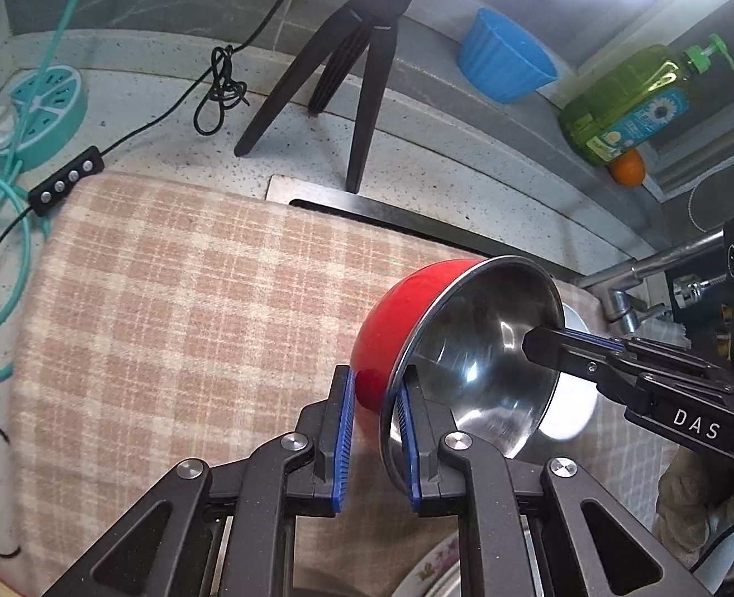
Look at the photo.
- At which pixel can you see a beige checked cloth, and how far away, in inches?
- (170, 306), 7.4 inches
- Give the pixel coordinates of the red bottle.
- Red bottle not found.
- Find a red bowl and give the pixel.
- (382, 339)
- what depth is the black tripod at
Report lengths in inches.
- Approximately 8.6 inches.
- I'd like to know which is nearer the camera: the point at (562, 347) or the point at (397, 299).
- The point at (397, 299).
